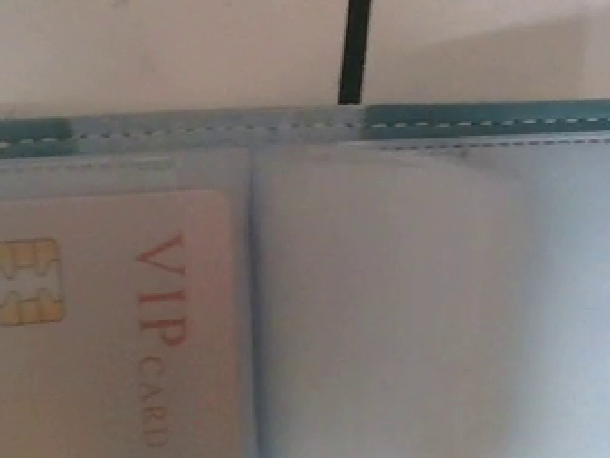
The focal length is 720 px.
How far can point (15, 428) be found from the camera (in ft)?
0.296

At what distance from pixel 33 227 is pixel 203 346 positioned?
0.090ft

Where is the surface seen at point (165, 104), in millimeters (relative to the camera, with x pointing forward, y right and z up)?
(103, -20, 18)

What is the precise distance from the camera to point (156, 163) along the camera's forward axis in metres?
0.097

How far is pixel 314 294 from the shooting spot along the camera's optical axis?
96 mm

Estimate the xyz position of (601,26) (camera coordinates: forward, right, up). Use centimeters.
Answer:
(12.8, 5.0, 3.4)

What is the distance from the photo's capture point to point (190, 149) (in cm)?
10.0

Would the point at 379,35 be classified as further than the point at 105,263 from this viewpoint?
Yes

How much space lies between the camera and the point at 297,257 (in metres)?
0.096

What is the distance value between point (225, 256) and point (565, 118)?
2.39 inches

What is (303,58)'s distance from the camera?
110mm

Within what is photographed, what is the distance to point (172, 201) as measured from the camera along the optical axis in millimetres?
93

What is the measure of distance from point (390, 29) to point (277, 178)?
33mm

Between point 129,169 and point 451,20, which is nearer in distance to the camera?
point 129,169

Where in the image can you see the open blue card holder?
[540, 391]

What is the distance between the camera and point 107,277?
0.299ft
